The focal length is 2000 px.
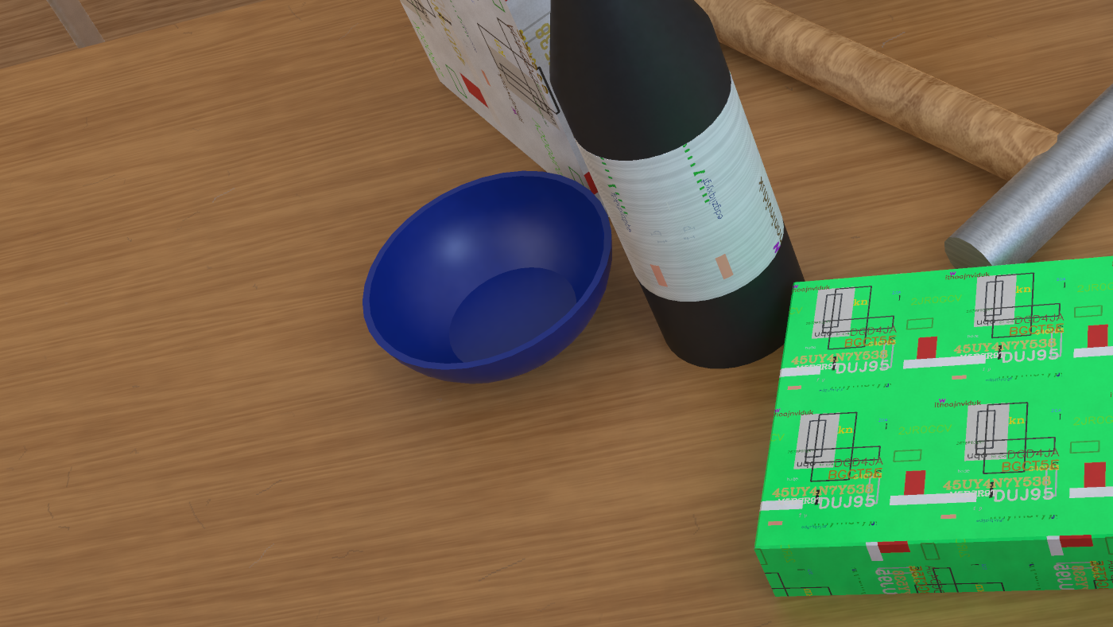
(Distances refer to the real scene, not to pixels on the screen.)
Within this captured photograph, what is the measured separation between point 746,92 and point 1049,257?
0.575 feet

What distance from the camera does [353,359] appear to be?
0.85m

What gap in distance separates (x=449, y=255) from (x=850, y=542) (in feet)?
0.83

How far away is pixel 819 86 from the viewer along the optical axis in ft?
2.77

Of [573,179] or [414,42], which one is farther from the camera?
[414,42]

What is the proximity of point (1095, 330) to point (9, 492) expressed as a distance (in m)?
0.46

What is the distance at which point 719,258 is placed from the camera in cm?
73.1

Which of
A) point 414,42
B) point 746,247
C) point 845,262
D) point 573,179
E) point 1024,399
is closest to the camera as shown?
point 1024,399

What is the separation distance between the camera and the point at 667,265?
0.73 metres

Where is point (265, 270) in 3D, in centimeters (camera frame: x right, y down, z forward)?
(-13.2, -1.9, 90.5)

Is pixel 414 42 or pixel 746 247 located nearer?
pixel 746 247

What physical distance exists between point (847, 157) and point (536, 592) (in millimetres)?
231

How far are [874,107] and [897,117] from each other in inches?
0.53

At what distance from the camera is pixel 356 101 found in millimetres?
966

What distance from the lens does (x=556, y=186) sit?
82.6 cm

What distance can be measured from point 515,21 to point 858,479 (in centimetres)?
22.7

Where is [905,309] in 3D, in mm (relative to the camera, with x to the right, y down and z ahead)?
(126, -1, 722)

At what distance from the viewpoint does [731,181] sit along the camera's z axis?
0.71 metres

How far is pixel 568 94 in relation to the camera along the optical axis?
688 mm

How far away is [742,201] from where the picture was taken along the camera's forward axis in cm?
72.2

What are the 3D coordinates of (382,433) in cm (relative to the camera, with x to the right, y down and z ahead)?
(-7.1, 4.9, 81.2)

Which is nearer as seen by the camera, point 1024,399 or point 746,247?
point 1024,399

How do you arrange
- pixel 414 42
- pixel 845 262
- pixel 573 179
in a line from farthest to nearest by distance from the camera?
1. pixel 414 42
2. pixel 573 179
3. pixel 845 262
